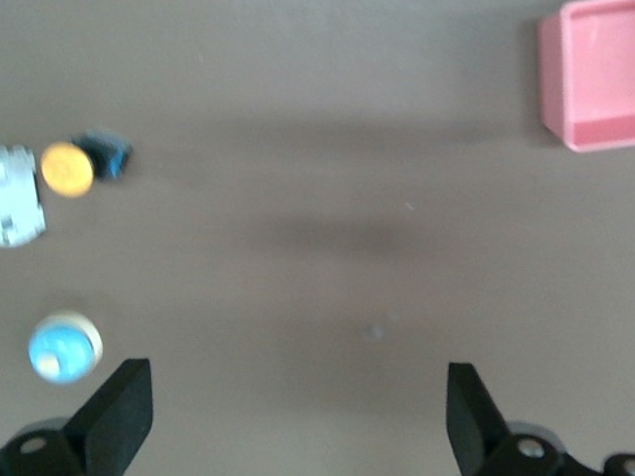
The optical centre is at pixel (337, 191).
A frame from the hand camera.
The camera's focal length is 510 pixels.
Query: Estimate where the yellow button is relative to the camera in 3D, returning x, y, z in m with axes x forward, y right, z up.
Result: (0.385, -0.208, 0.019)
